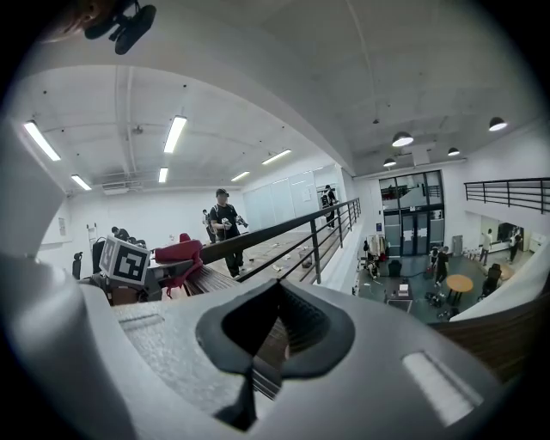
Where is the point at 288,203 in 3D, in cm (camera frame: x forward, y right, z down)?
(537.6, 34.5, -53.4)

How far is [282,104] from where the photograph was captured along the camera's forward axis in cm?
105.1

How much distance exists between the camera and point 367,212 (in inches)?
240.53

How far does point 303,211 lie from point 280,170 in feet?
6.747

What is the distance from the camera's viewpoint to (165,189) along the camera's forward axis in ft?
13.895

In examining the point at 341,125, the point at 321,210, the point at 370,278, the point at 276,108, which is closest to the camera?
the point at 276,108

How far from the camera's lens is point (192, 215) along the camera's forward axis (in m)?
5.173

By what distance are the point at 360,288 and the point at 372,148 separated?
6149mm

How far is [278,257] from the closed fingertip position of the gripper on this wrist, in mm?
861

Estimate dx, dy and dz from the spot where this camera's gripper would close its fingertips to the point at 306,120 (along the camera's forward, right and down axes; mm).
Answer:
(1276, 333, -1238)

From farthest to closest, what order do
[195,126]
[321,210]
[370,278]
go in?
[370,278] > [195,126] > [321,210]

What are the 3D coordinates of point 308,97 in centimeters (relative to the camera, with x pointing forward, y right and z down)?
(161.5, 46.0, -189.3)

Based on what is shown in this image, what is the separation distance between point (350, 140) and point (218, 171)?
6.107 metres

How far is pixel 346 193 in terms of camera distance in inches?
163.50

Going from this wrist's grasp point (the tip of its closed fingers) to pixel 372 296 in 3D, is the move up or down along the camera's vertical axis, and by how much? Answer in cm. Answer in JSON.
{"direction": "down", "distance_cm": 289.7}

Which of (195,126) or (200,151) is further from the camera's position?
(200,151)

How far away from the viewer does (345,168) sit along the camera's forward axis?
165.56 inches

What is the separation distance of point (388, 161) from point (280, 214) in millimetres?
5027

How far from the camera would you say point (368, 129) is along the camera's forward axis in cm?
354.7

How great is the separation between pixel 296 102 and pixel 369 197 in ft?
21.313

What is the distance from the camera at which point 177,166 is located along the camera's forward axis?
4.262 metres

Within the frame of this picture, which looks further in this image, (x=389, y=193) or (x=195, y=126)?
(x=389, y=193)

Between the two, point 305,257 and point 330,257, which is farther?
point 330,257

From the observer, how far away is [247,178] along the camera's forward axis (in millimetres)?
6509

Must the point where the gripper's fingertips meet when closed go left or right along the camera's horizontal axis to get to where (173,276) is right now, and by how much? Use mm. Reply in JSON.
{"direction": "left", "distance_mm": 222}

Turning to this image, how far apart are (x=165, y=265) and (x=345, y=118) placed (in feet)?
15.676

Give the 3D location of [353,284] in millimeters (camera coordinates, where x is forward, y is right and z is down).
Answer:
(3106, 2066, 1941)
